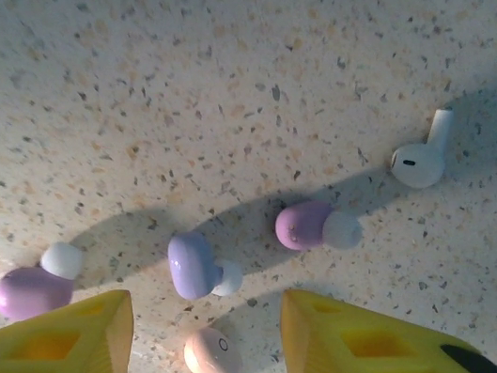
If the white stemmed earbud located at 418,163 slid into the tiny pale lilac plastic earbud located at 198,276, which way would the tiny pale lilac plastic earbud located at 198,276 get knocked from the camera's view, left or right?

left

Should a centred tool travel away from or towards the right side of the frame to grab the white stemmed earbud located at 418,163?

towards

Sweeping upward from the bottom border of the picture, would the tiny pale lilac plastic earbud located at 198,276 be reached after the white stemmed earbud located at 418,163?

no

